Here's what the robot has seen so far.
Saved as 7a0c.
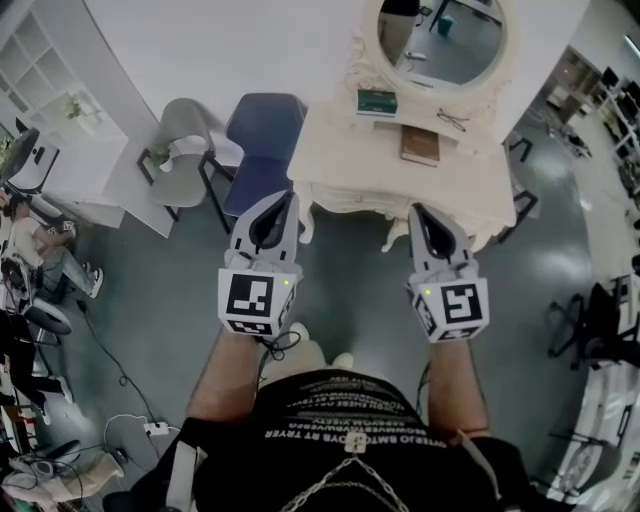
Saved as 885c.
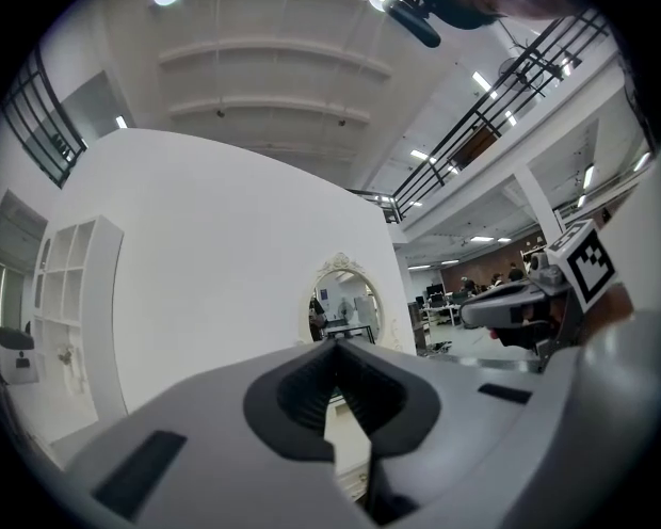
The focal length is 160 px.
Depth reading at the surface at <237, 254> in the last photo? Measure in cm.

~82.0cm

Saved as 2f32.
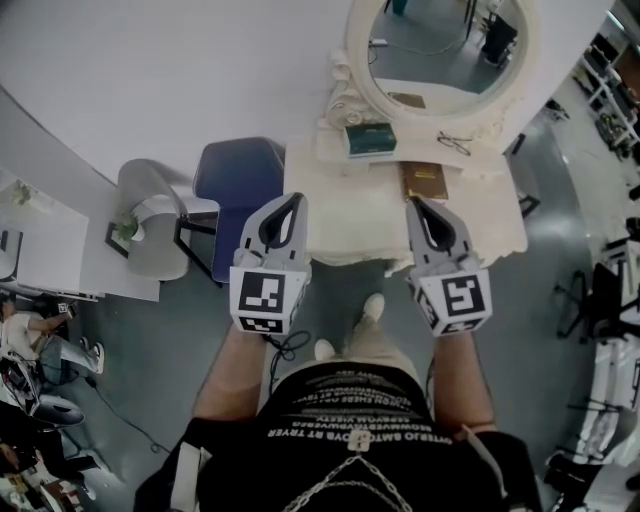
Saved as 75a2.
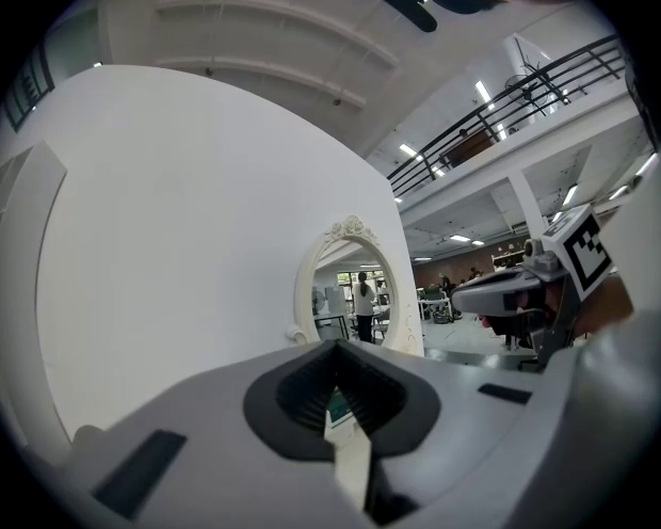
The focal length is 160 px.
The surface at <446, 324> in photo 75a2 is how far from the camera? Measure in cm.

~443.5cm

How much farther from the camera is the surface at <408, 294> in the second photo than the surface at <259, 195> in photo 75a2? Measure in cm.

365.9cm

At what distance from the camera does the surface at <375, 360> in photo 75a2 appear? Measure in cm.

~7.7cm

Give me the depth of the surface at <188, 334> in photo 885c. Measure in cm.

~62.8cm

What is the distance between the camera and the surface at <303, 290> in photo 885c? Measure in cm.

~87.5cm

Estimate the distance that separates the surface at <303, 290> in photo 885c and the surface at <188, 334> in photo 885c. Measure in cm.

~66.1cm

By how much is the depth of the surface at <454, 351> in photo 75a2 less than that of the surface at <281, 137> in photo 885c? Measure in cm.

89.9cm

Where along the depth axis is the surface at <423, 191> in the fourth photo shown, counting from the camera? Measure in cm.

~258.5cm

